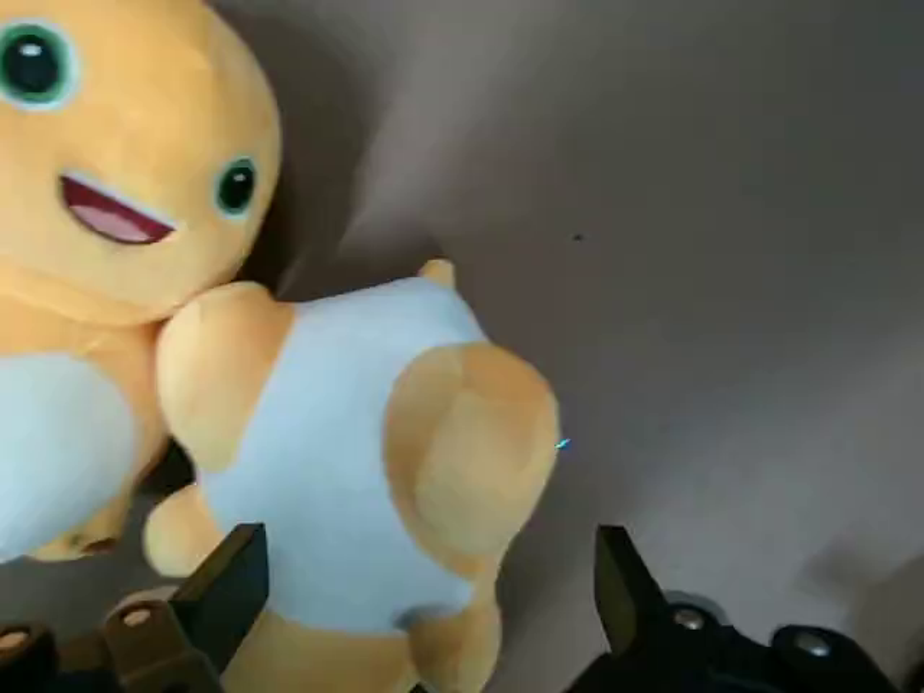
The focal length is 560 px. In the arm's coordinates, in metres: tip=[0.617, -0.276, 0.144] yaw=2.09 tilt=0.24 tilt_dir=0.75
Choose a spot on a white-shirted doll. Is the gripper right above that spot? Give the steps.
White-shirted doll: at (363, 464)
Spot straight below the gripper: (435, 507)
Gap right in the image ≈ -0.024 m
Gap up in the image ≈ 0.004 m
Image right, in the arm's axes = (cos(yaw), sin(yaw)) = (cos(2.09), sin(2.09)) = (-0.496, 0.868)
Image up, in the arm's axes = (-sin(yaw), cos(yaw)) = (-0.868, -0.496)
Move = gap right * image right + gap up * image up = -0.024 * (-0.496, 0.868) + 0.004 * (-0.868, -0.496) = (0.008, -0.023) m
New position = tip + move = (0.617, -0.276) + (0.008, -0.023) = (0.625, -0.299) m
Length of the move = sqrt(0.008^2 + (-0.023)^2) = 0.024 m
Lined up (within 0.02 m)? 0.024 >= 0.02, so no
